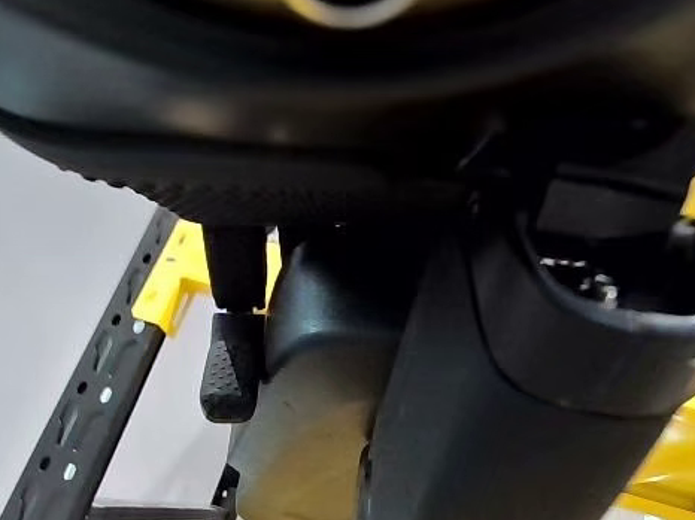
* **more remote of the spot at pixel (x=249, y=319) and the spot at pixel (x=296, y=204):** spot at pixel (x=249, y=319)
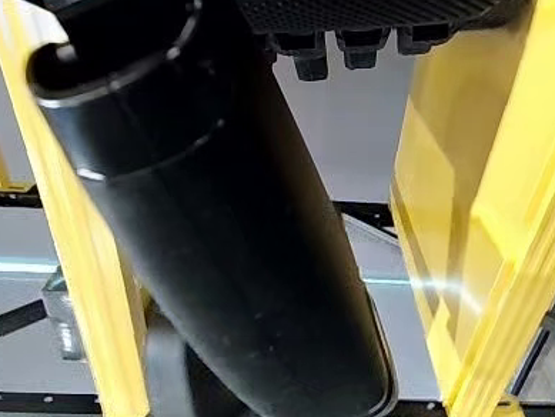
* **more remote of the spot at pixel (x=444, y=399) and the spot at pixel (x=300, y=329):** spot at pixel (x=444, y=399)
